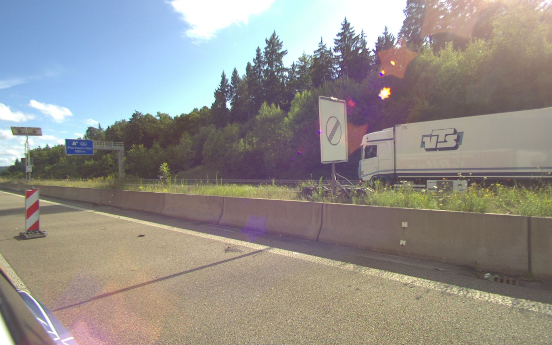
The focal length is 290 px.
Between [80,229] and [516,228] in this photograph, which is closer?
[516,228]

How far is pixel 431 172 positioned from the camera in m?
15.5

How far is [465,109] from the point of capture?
23194 mm

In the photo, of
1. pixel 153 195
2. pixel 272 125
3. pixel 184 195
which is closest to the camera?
pixel 184 195

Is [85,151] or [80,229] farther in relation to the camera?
[85,151]

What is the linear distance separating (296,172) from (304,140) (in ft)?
16.3

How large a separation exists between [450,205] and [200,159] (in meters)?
58.5

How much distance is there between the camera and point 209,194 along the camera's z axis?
31.5 ft

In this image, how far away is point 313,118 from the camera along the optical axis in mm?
30239

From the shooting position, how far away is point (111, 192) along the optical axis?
47.5ft

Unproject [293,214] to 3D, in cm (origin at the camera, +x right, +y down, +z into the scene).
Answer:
(53, 100, 696)

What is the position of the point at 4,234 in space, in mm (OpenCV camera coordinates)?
(-7025, 1601, 7549)

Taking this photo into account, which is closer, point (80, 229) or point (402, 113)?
point (80, 229)

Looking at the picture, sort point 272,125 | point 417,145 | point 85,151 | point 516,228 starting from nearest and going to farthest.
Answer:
point 516,228, point 417,145, point 272,125, point 85,151

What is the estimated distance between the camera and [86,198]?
662 inches

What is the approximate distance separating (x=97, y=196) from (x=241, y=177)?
23.7 metres

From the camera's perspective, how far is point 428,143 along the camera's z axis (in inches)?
602

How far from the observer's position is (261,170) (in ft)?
129

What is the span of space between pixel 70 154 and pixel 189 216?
2345 inches

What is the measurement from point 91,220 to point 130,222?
176cm

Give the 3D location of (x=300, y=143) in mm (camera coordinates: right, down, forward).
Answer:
(3238, -3117, 32975)

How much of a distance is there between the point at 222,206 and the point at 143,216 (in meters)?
3.63

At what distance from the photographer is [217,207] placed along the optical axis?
29.2ft
